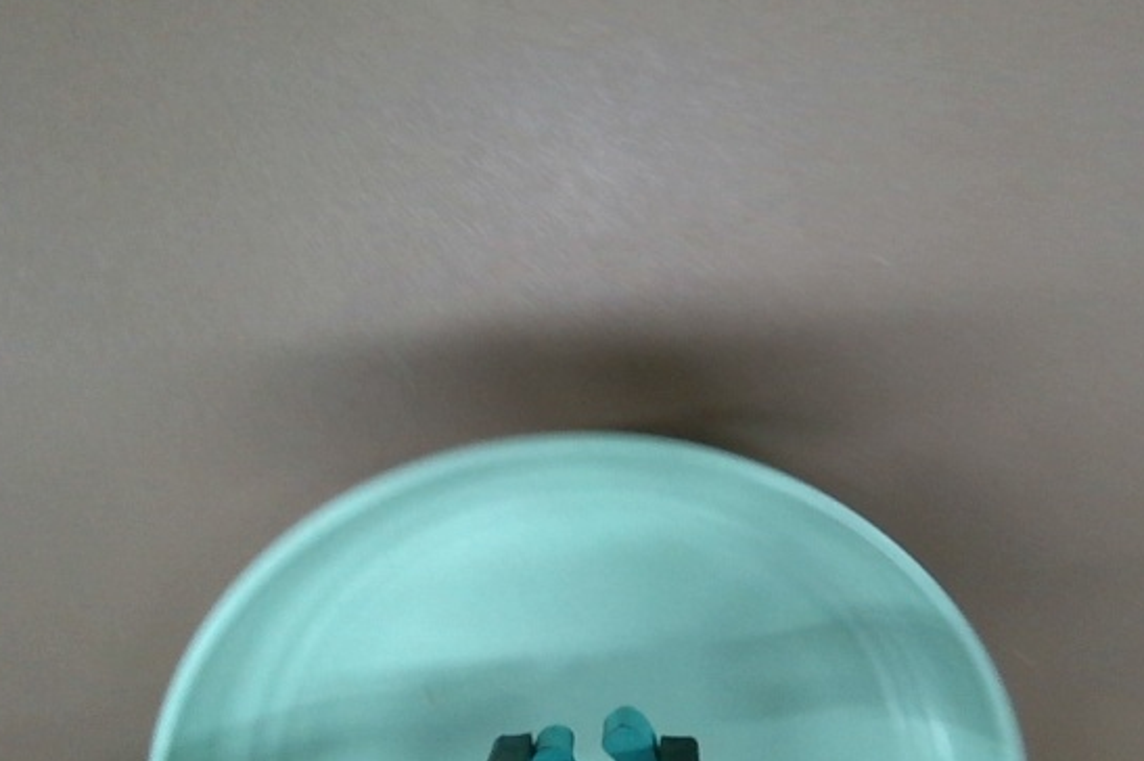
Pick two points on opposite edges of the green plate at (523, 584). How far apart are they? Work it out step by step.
True size ≈ 17.6 cm
Edge pixels: (180, 666), (999, 687)
Size in pixels = √((999 − 180)² + (687 − 666)²) = 819 px
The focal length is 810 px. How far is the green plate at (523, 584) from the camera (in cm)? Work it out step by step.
Depth = focal length × true size ÷ size in pixels = 810 × 17.6 ÷ 819 = 17.4 cm
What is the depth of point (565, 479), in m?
0.17
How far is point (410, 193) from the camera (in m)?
0.17
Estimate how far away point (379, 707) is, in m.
0.19
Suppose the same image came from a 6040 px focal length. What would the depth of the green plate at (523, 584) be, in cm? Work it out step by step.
Depth = focal length × true size ÷ size in pixels = 6040 × 17.6 ÷ 819 = 129.8 cm
